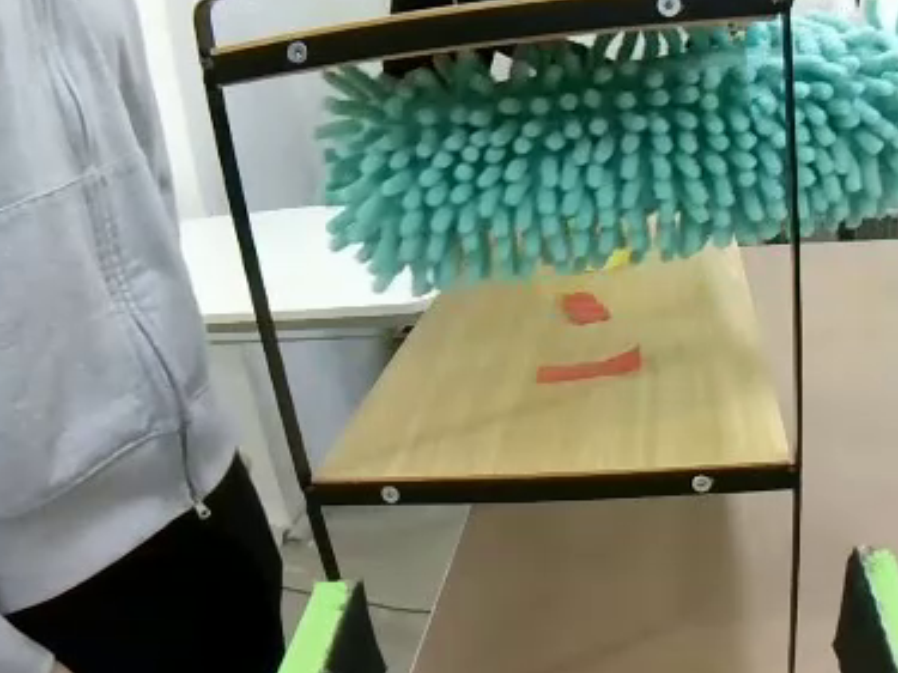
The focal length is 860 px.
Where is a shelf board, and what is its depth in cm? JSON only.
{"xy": [458, 410], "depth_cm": 40.4}
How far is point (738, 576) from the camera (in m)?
0.509
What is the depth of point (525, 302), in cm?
52.9
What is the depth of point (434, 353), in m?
0.472
